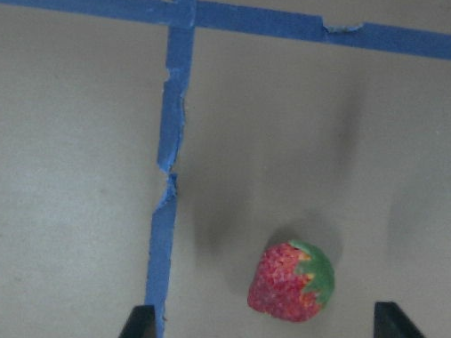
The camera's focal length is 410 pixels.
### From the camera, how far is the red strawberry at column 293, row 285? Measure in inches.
6.1 in or so.

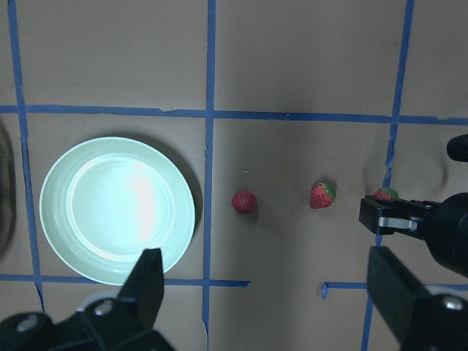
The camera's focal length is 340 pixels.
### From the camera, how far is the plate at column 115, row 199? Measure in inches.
17.7 in or so.

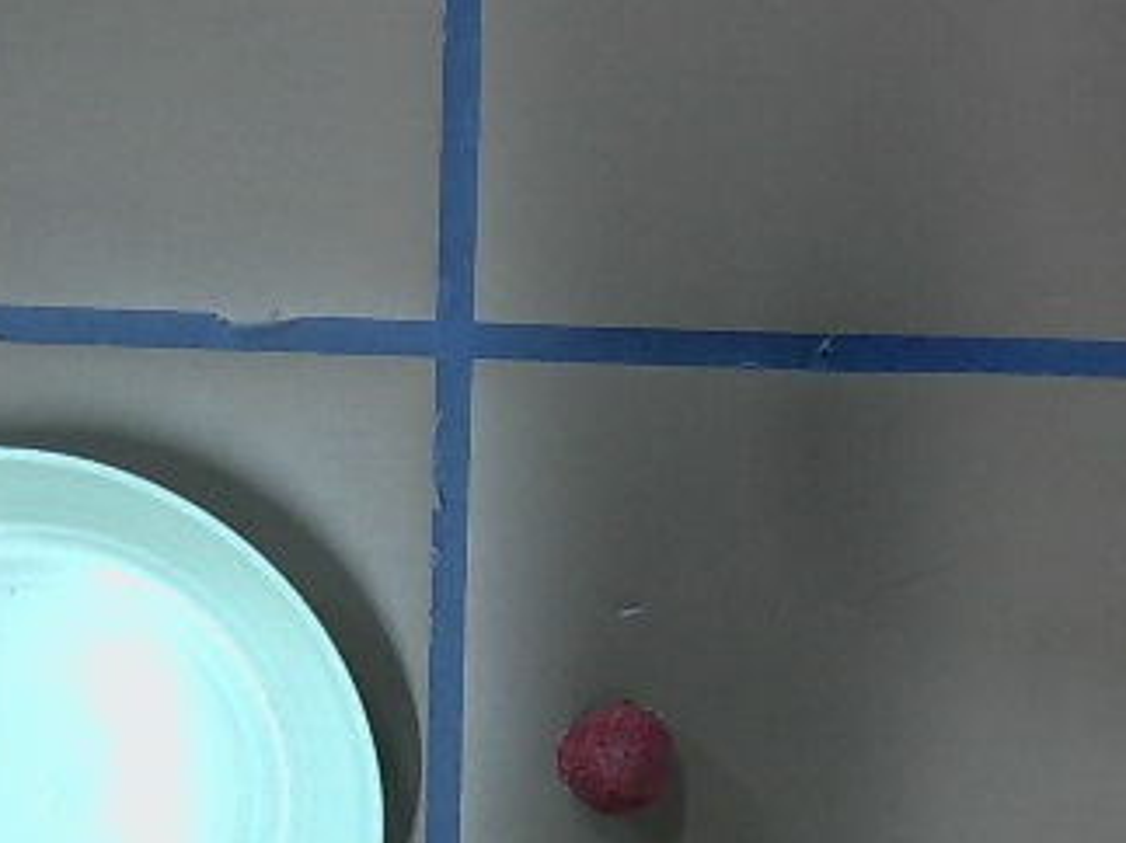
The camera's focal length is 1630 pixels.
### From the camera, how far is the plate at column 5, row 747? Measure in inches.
17.8 in or so.

